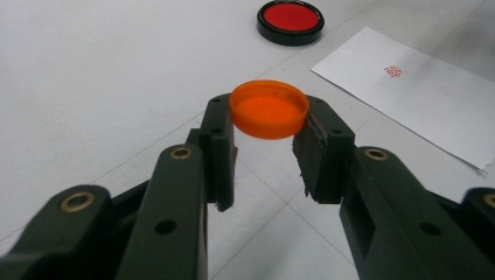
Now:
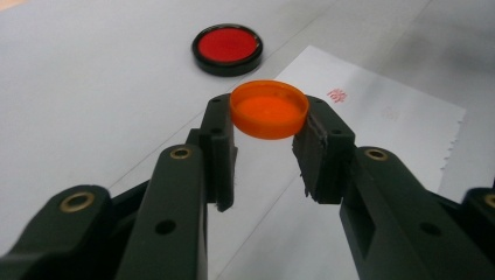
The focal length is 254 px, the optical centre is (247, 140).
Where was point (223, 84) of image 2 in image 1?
[284, 52]
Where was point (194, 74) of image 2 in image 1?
[257, 40]
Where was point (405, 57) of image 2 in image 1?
[460, 45]
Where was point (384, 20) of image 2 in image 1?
[440, 11]
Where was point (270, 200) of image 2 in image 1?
hidden
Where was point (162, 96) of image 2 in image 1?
[230, 55]
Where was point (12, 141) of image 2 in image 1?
[101, 78]
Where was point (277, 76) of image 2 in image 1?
[334, 51]
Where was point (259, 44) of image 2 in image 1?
[321, 19]
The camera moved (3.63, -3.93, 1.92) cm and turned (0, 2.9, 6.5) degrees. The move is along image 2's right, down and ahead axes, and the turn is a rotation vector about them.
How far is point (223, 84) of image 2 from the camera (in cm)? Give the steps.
Same point in image 1: (284, 52)
Lens distortion: small
Corrected for the turn = (284, 52) rotated by (0, -2.9, -6.5) degrees = (261, 50)
Disparity in x = 261 − 223 = 38 px
Pixels from centre = 261 − 247 = 14 px
Depth = (focal length × move right − pixels from centre × move ahead) / disparity = (254 × 3.63 − 14 × 1.92) / 38 = (922.02 − 26.88) / 38 = 895.14 / 38 = 23.6 cm
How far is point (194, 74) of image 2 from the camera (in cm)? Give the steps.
Same point in image 1: (257, 40)
Lens distortion: small
Corrected for the turn = (257, 40) rotated by (0, -2.9, -6.5) degrees = (233, 40)
Disparity in x = 233 − 194 = 39 px
Pixels from centre = 233 − 247 = -14 px
Depth = (focal length × move right − pixels from centre × move ahead) / disparity = (254 × 3.63 − (-14) × 1.92) / 39 = (922.02 − (-26.88)) / 39 = 948.9 / 39 = 24.3 cm
